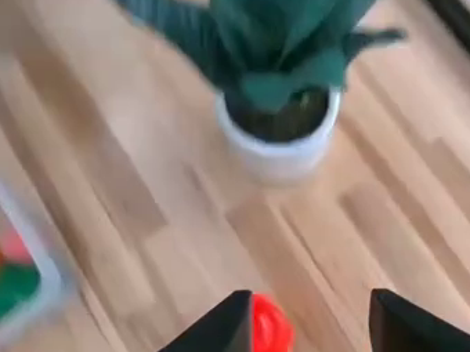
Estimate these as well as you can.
I need to point straight at the red toy pepper at [273, 329]. How much left/right, how much up/down?
Answer: To aim the arm at the red toy pepper at [273, 329], jog it 1.1 centimeters to the left and 13.2 centimeters down.
How far ahead along the tool axis is the red toy pepper at [273, 329] from the TCP?
Answer: For the fingertips to be even with the red toy pepper at [273, 329], the arm must advance 19.7 centimeters.
